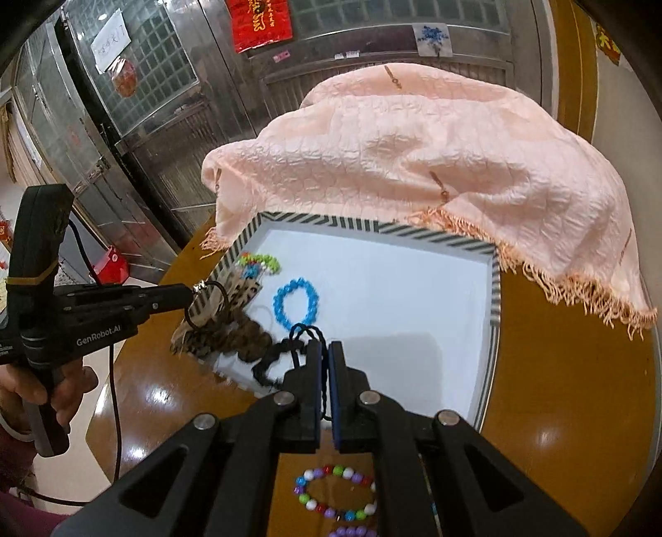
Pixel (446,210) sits 30.5cm from the camera.
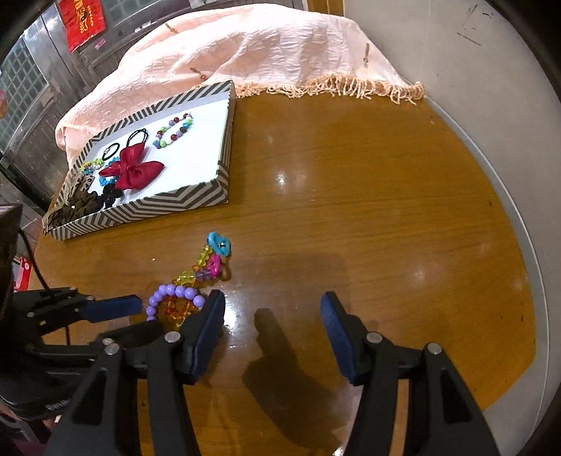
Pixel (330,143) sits 22.2cm from the camera.
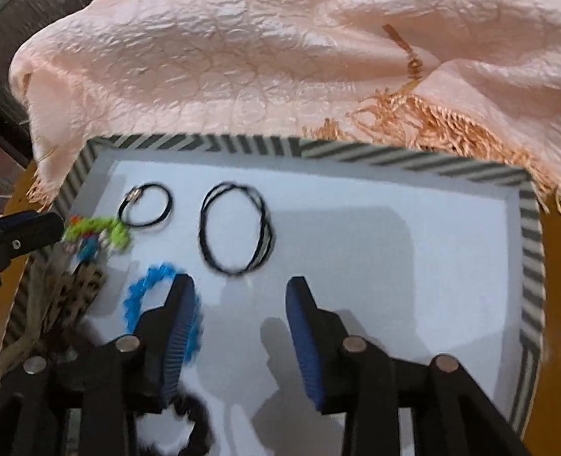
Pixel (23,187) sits 29.8cm from the camera.
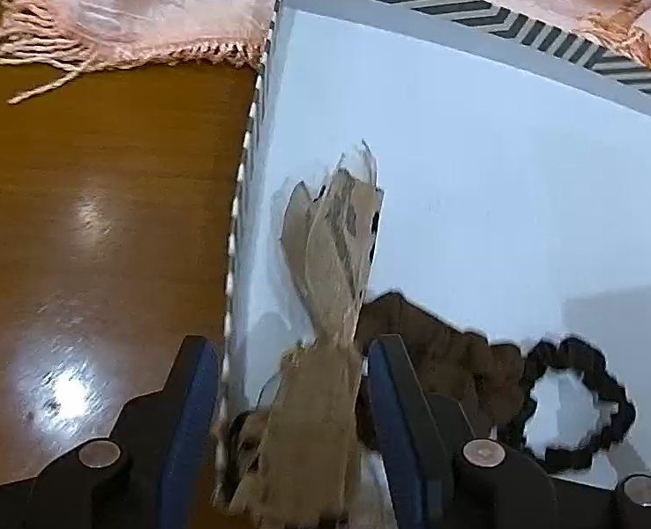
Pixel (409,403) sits 9.6cm from the camera.
